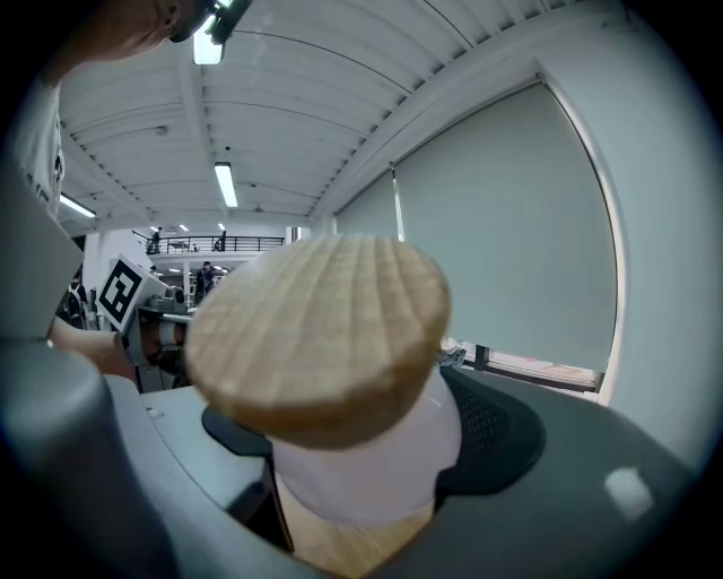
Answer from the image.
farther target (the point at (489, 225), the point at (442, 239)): The point at (442, 239).
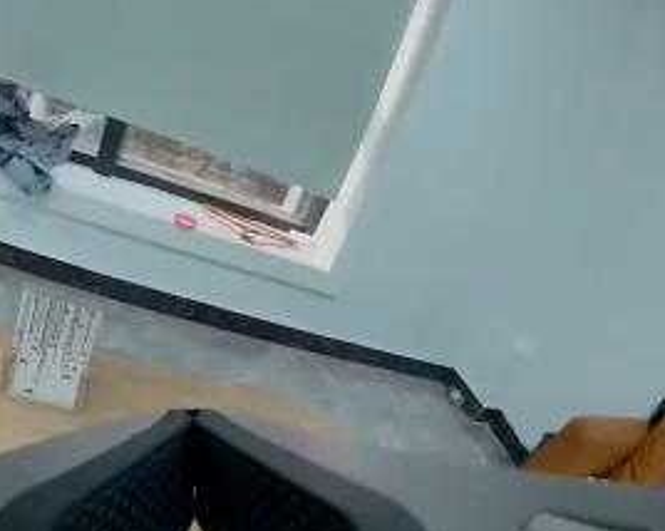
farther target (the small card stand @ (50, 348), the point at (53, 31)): The point at (53, 31).
